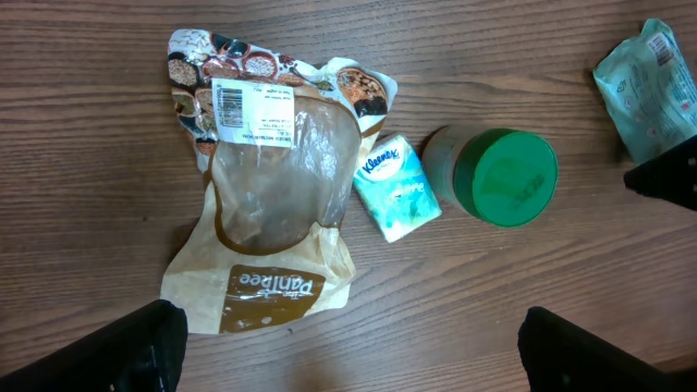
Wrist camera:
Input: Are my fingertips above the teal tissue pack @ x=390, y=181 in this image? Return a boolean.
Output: false
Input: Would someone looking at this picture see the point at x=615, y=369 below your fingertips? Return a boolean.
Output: true
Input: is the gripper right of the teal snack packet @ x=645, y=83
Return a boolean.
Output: false
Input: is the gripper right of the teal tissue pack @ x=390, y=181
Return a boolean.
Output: false
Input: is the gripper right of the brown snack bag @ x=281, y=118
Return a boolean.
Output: true
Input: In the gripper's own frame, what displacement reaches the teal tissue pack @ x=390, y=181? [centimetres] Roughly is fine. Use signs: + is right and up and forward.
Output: [3, -4, 18]
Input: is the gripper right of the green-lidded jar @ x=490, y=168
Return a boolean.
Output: false
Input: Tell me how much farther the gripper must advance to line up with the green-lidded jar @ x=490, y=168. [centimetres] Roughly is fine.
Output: 14
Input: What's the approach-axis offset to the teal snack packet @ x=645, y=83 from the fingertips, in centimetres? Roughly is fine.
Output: 26
